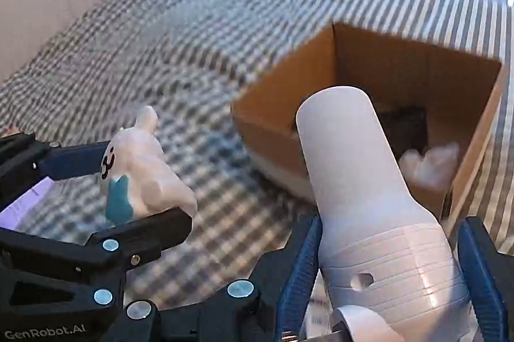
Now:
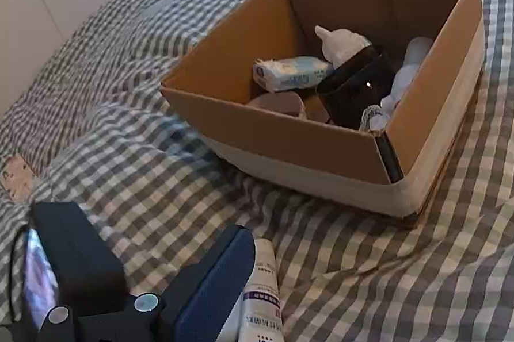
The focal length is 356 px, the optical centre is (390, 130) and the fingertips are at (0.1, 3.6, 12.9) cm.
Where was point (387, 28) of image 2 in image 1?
[418, 87]
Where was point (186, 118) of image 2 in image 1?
[247, 142]
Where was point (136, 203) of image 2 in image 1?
[195, 213]
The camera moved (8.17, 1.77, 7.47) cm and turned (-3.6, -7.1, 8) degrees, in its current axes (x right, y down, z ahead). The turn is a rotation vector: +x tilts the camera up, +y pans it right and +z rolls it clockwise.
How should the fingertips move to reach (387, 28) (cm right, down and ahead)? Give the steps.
Match in image 1: (418, 87)
Lens distortion: small
Without the rotation = (418, 87) rotated by (3.6, 7.1, -8) degrees = (455, 57)
Shift in x = 455 - 387 = 68 px
Pixels from centre = 455 - 390 = 65 px
Depth = (focal length * move right - pixels from centre * move ahead) / shift = (356 * 8.17 - 65 * 7.47) / 68 = (2908.52 - 485.55) / 68 = 2422.97 / 68 = 35.6 cm
Right of the camera ≈ -0.4 cm
Down from the camera ≈ -10.5 cm
From the fingertips = (right, down, depth) - fingertips = (-0.4, -10.5, 35.6) - (0.1, 3.6, 12.9) = (-0.5, -14.1, 22.7) cm
Between the fingers? no
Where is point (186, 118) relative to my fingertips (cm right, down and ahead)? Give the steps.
Match in image 1: (247, 142)
Lens distortion: too large to triangulate
Depth by eye ≈ 26.0 cm
Right of the camera ≈ -16.9 cm
Down from the camera ≈ -1.0 cm
From the fingertips = (right, down, depth) - fingertips = (-16.9, -1.0, 26.0) - (0.1, 3.6, 12.9) = (-17.0, -4.6, 13.1) cm
Between the fingers? no
